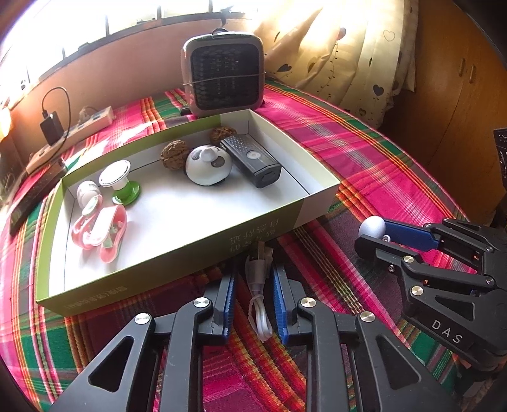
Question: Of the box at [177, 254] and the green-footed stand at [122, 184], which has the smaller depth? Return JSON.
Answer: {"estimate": "box"}

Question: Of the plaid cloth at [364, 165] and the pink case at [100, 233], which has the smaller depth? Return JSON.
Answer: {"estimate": "pink case"}

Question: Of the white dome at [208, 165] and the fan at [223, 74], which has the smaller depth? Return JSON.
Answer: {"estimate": "white dome"}

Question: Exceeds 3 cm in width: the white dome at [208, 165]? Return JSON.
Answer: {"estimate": true}

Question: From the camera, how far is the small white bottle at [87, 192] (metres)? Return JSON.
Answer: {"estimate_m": 0.135}

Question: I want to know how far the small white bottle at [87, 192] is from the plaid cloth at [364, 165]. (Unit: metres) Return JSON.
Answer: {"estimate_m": 0.308}

